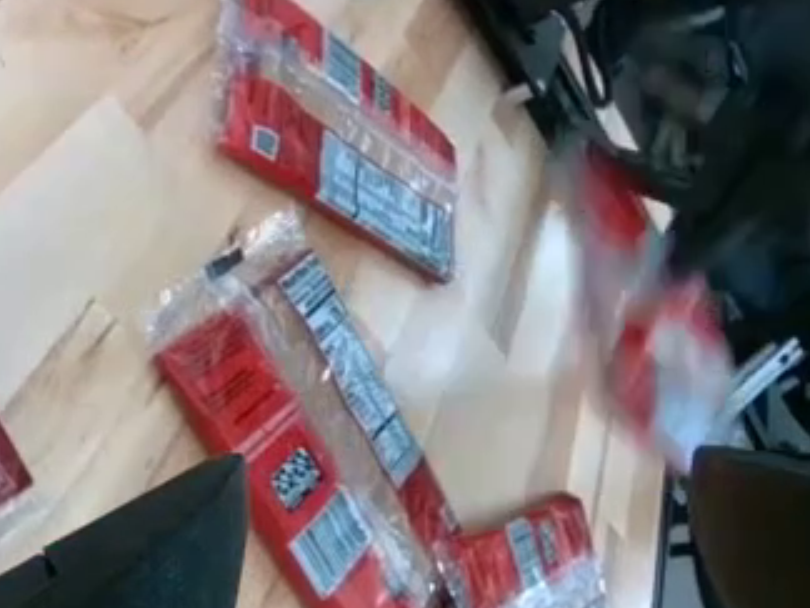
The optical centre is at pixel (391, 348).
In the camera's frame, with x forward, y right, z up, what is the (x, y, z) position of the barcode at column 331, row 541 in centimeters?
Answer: (33.2, -2.5, -7.9)
